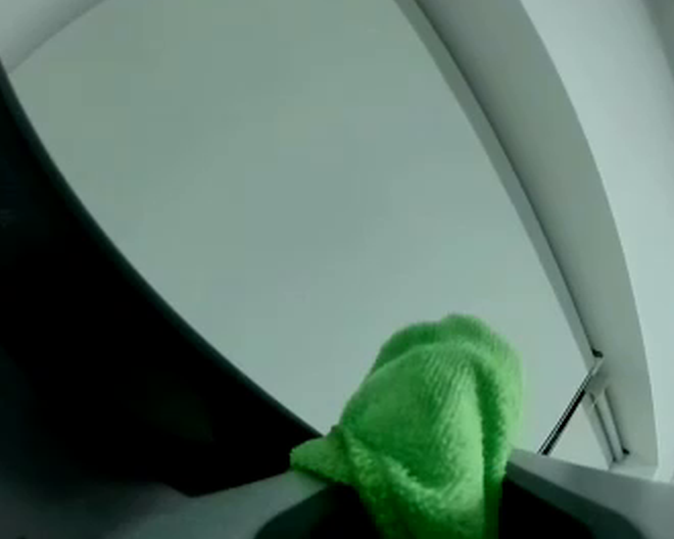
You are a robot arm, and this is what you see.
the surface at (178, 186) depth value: 15.2 inches
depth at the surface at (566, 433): 29.0 inches
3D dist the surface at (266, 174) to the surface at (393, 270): 8.9 inches
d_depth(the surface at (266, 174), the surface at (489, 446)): 13.6 inches
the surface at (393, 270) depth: 18.6 inches
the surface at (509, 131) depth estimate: 20.7 inches
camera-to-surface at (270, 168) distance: 16.5 inches
